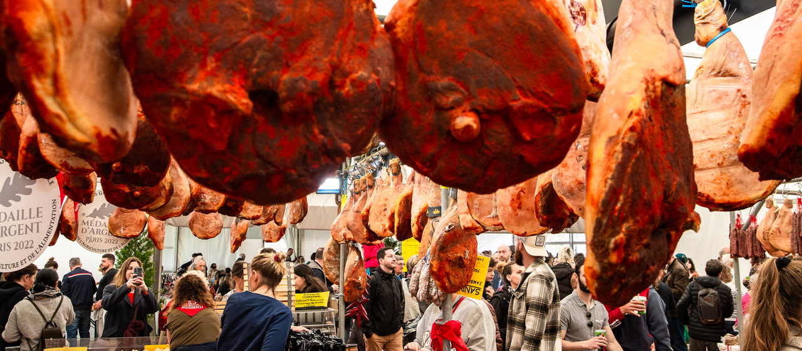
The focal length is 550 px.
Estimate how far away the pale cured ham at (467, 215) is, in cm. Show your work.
Edges: (458, 189), (479, 234)
Actual size ~ 25.3 cm
Size in the image = sqrt((479 - 458)**2 + (234 - 189)**2) = 50 px
Depth = focal length * actual size / size in the image = 550 * 25.3 / 50 = 278.3 cm
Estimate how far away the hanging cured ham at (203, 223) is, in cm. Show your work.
Edges: (188, 224), (223, 224)
Actual size ~ 29.1 cm
Size in the image = 223 - 188 = 35 px
Depth = focal length * actual size / size in the image = 550 * 29.1 / 35 = 457.3 cm
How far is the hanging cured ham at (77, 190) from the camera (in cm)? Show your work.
Edges: (62, 187), (96, 187)
Actual size ~ 14.2 cm
Size in the image = 96 - 62 = 34 px
Depth = focal length * actual size / size in the image = 550 * 14.2 / 34 = 229.7 cm
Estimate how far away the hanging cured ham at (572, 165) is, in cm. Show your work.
Edges: (588, 100), (573, 213)
Actual size ~ 36.9 cm
Size in the image = sqrt((588 - 573)**2 + (213 - 100)**2) = 114 px
Depth = focal length * actual size / size in the image = 550 * 36.9 / 114 = 178.0 cm
